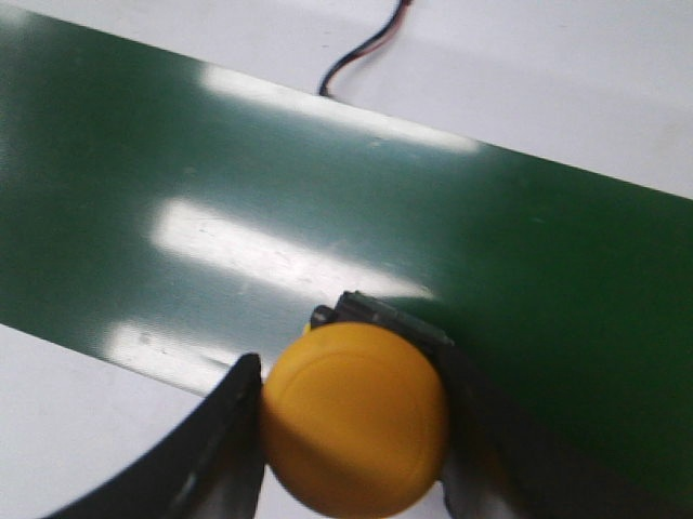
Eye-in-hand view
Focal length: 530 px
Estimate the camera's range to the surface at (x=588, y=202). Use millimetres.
approximately 233 mm
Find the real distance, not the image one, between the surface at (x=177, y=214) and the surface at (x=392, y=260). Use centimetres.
approximately 10.4 cm
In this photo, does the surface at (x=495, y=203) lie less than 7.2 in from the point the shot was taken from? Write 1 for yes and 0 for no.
0
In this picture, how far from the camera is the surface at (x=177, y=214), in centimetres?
approximately 25.3 cm
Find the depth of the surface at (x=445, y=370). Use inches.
approximately 4.1 in
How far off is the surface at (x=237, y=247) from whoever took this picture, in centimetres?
approximately 24.8 cm
